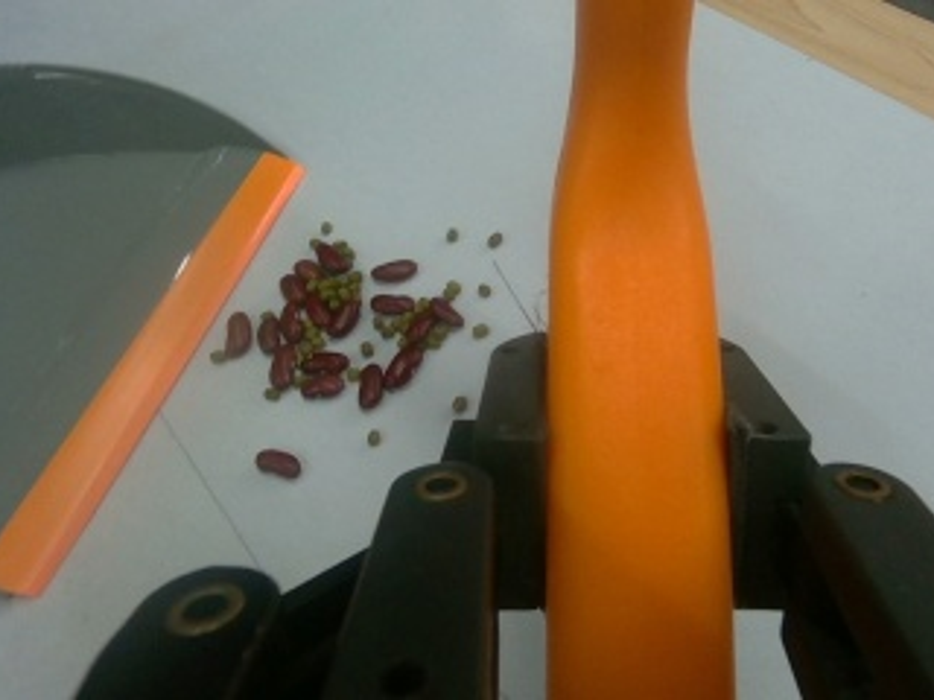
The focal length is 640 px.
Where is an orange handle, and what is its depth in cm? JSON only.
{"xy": [640, 590], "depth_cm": 7.4}
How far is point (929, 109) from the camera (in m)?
0.300
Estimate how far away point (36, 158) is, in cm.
25.5
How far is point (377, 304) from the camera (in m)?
0.219
